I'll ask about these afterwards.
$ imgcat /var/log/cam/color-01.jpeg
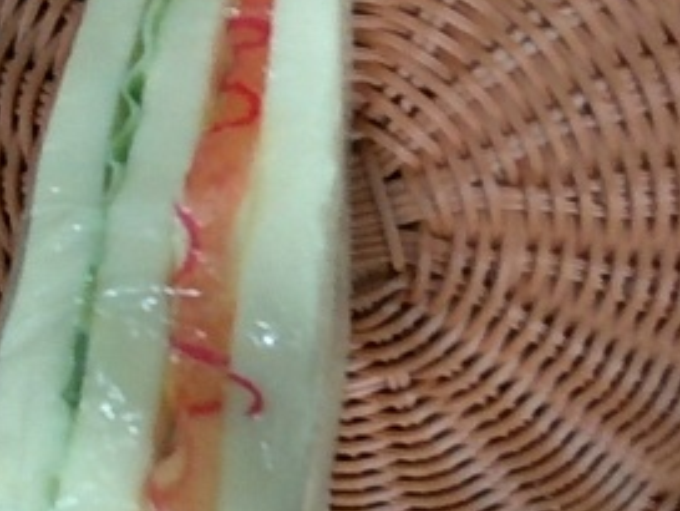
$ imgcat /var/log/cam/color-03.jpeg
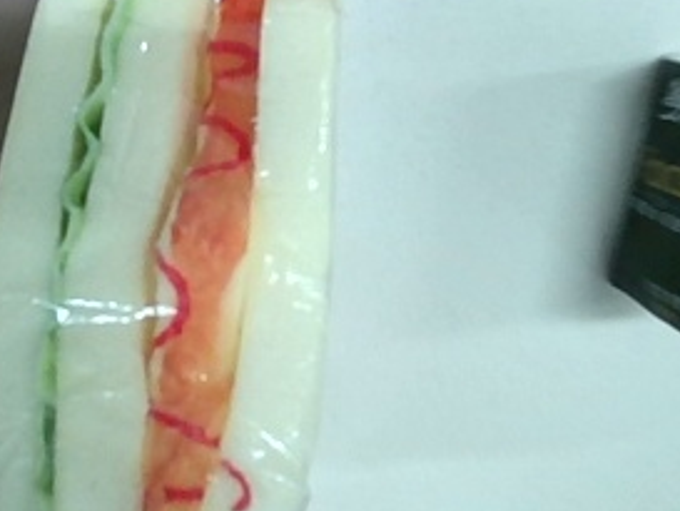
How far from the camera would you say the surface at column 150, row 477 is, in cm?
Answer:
12
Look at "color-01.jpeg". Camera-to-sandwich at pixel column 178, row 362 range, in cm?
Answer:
15
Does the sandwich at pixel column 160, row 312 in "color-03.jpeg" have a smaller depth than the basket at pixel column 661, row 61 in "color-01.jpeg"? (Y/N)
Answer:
Y
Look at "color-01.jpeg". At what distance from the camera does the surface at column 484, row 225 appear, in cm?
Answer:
22
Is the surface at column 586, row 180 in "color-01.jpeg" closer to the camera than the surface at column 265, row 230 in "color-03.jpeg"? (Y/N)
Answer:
N
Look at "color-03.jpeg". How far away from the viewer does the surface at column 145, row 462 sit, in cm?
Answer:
12
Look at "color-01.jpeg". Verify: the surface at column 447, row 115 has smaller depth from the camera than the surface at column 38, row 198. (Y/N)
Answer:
N
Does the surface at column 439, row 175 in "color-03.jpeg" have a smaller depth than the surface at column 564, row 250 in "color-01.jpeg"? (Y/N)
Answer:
N
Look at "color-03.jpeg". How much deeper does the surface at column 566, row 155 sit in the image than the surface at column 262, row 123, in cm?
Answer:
18
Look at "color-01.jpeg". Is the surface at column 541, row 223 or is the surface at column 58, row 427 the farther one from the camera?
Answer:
surface at column 541, row 223
